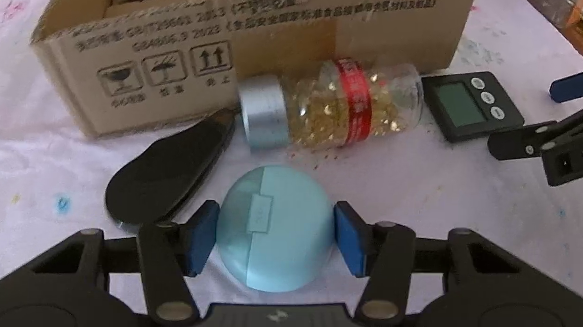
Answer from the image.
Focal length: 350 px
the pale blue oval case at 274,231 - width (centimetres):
4.8
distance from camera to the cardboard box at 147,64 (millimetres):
160
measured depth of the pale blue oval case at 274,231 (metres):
0.134
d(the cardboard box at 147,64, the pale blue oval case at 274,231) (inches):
3.9
